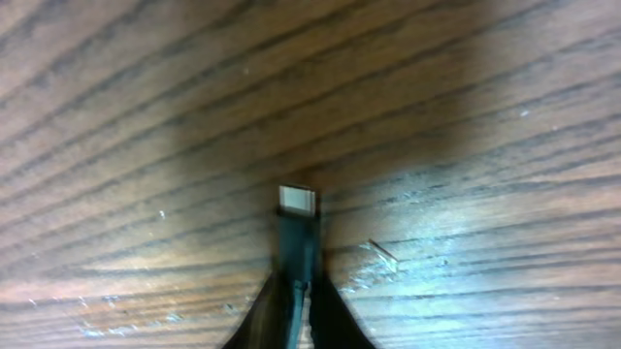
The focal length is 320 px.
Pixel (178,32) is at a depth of 6.5 cm.
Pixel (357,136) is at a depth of 7.1 cm.
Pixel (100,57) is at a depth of 7.0 cm.
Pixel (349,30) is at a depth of 6.1 cm.
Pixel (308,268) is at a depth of 8.7 cm.
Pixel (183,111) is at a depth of 7.4 cm.
